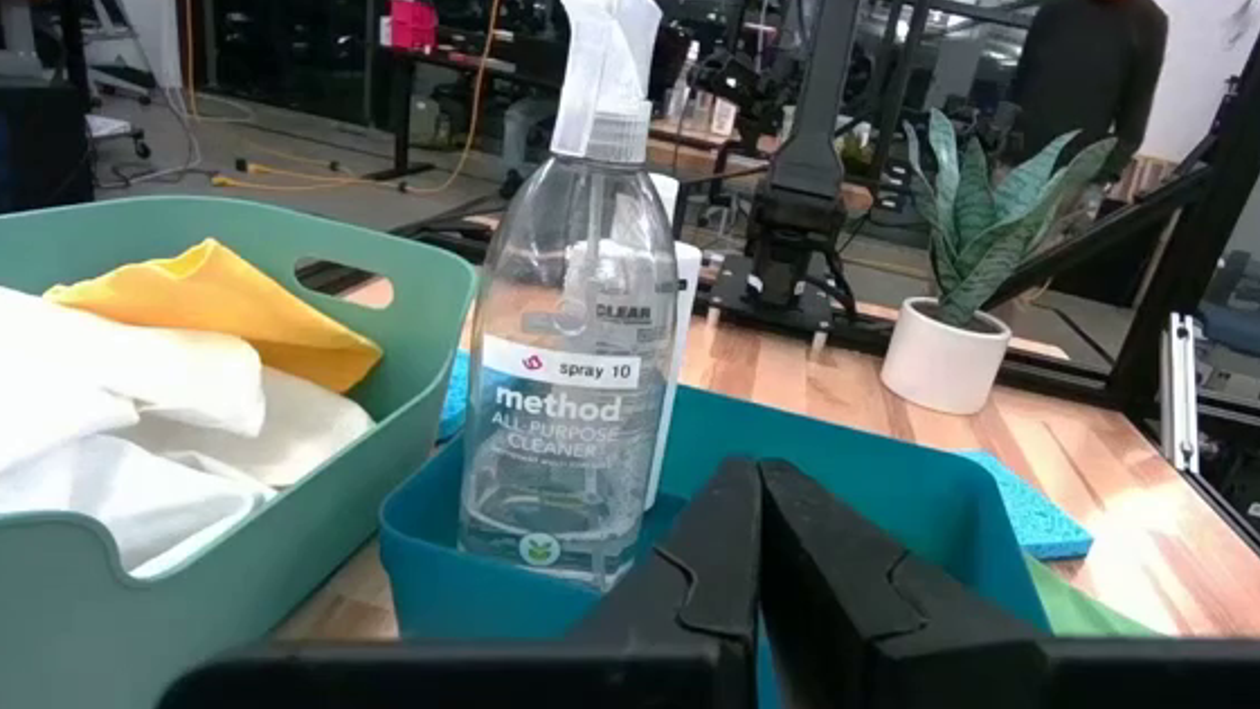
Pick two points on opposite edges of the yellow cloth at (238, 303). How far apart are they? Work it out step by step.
True size ≈ 12.1 cm
Edge pixels: (122, 267), (382, 349)
Size in the image = sqrt((382 - 122)^2 + (349 - 267)^2) = 273 px
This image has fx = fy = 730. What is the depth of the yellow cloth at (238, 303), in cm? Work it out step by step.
Depth = focal length * true size / size in the image = 730 * 12.1 / 273 = 32.4 cm
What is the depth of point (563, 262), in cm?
24.7
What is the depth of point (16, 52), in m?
3.095
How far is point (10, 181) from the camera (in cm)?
288.1
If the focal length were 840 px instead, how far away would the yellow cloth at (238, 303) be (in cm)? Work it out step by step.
Depth = focal length * true size / size in the image = 840 * 12.1 / 273 = 37.2 cm
